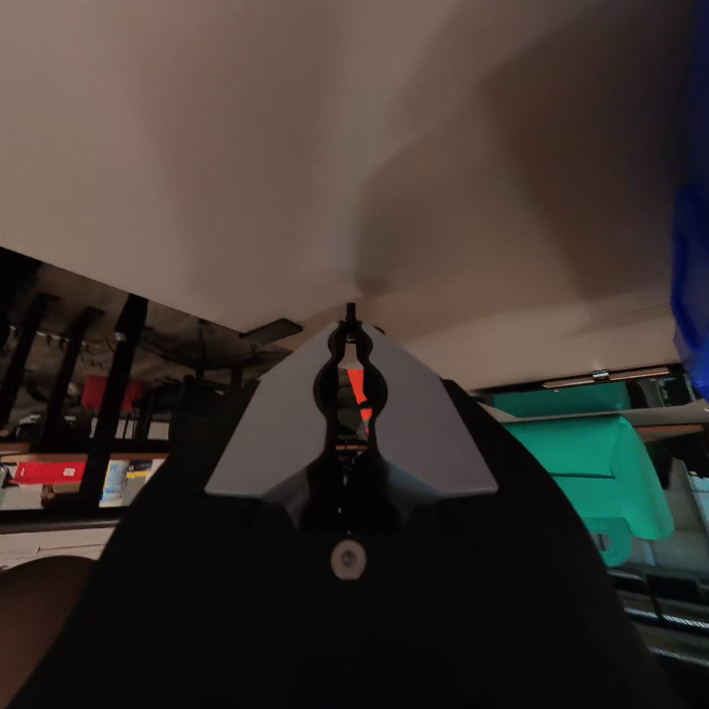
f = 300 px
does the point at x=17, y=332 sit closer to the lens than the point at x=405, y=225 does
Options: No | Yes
No
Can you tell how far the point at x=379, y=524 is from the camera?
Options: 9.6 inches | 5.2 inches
5.2 inches
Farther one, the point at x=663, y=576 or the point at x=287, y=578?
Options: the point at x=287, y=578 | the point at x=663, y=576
the point at x=663, y=576
